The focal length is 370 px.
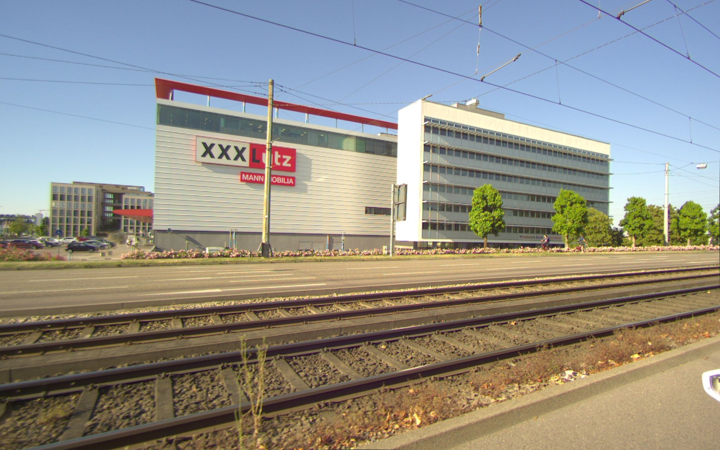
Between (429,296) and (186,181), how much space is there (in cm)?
6450

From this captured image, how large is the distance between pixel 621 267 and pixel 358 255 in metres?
15.2

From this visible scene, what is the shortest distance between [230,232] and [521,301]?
6582 cm

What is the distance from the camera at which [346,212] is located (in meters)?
78.5

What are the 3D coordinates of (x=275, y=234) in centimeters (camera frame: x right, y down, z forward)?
(-1699, 134, 7169)

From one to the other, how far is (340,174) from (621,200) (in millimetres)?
49107

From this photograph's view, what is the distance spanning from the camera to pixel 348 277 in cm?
1264

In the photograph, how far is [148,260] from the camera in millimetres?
20225

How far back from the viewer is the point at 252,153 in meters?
68.8

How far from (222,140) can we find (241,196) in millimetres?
10217

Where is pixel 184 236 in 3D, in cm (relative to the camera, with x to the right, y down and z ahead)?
(-3100, 144, 6419)

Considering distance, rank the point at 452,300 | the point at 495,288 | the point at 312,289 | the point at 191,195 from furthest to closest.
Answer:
the point at 191,195, the point at 495,288, the point at 312,289, the point at 452,300

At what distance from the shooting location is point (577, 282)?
479 inches

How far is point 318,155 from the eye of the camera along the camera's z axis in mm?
75458

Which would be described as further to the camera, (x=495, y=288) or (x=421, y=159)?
(x=421, y=159)

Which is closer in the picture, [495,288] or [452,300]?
[452,300]

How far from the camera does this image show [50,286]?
10033mm

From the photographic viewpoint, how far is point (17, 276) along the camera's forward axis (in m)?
12.6

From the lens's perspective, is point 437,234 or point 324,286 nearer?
point 324,286

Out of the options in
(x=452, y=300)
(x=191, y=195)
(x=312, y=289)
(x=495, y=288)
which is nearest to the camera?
(x=452, y=300)

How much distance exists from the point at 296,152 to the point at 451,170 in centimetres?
3049

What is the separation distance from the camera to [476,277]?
12.7 metres

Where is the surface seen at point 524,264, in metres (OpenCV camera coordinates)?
(8.16, 1.80, 18.58)
